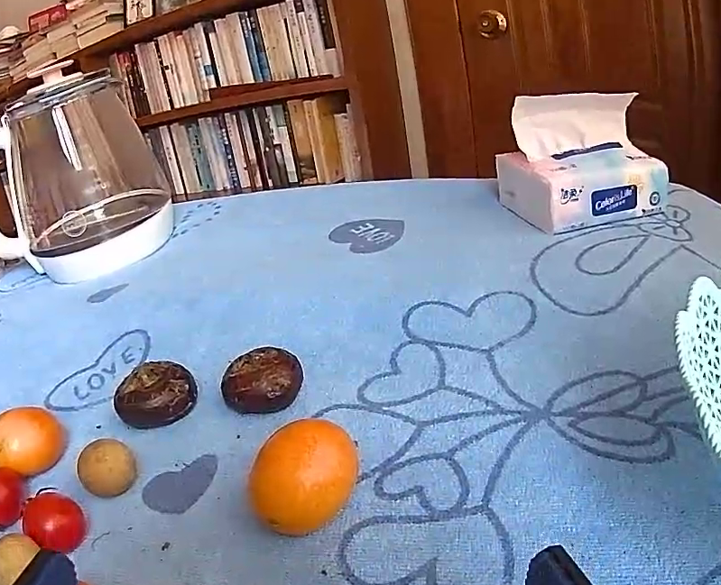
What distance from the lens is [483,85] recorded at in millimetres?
1269

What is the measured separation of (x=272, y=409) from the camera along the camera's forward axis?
256 mm

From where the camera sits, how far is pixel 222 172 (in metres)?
1.467

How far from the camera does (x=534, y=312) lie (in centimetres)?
31.0

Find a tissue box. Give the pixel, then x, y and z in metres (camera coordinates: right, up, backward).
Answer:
(580, 190), at (0.171, 0.084, -0.406)

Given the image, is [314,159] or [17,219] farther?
[314,159]

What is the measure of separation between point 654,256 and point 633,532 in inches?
9.69

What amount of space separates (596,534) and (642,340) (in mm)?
137

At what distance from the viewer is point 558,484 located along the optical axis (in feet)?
0.637

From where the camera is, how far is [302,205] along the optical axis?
0.547 meters

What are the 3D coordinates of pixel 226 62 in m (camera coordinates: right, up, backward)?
(-0.322, 0.602, -1.312)

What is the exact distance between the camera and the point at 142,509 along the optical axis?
8.17 inches

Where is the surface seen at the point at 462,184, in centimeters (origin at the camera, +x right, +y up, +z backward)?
(10.2, 11.0, -54.2)

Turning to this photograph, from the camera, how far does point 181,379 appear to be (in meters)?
0.268

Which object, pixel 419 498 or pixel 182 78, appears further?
pixel 182 78

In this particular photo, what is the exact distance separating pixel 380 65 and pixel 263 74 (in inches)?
11.08

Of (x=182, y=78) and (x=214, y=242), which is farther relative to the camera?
(x=182, y=78)
